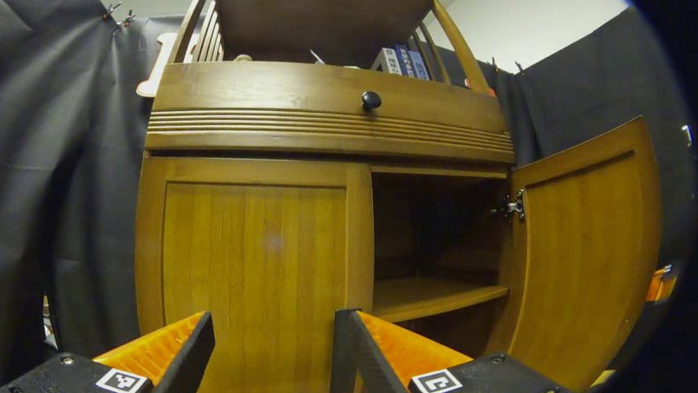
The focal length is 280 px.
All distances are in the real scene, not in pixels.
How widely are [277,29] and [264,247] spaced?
2.223ft

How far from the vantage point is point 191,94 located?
273 millimetres

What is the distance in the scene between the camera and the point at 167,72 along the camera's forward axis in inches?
10.67

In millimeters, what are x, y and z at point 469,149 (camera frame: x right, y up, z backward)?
(180, 74, -376)

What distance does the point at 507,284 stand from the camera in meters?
0.400

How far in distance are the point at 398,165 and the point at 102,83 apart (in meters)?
0.850

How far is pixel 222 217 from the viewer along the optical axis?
0.260 metres

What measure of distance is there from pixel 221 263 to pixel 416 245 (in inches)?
22.29

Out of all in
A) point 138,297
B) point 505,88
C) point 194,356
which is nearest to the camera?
point 194,356

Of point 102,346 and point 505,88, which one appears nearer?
point 102,346

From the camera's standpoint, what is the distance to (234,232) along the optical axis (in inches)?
10.31

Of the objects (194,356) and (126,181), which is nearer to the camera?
(194,356)

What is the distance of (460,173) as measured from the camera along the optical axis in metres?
0.384

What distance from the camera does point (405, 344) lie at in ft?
0.373

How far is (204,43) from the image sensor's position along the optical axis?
44.1 centimetres

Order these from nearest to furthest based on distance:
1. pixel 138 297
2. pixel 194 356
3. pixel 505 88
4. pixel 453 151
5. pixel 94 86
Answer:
1. pixel 194 356
2. pixel 138 297
3. pixel 453 151
4. pixel 94 86
5. pixel 505 88

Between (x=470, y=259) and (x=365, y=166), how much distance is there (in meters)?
0.350

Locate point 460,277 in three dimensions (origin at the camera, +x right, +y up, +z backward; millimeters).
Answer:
(243, -187, -530)

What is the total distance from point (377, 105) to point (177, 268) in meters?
0.312

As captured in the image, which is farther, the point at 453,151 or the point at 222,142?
the point at 453,151

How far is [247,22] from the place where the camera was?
1.864ft

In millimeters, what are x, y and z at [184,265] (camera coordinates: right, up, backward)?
(-162, -83, -236)

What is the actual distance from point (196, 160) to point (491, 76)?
1.262 m
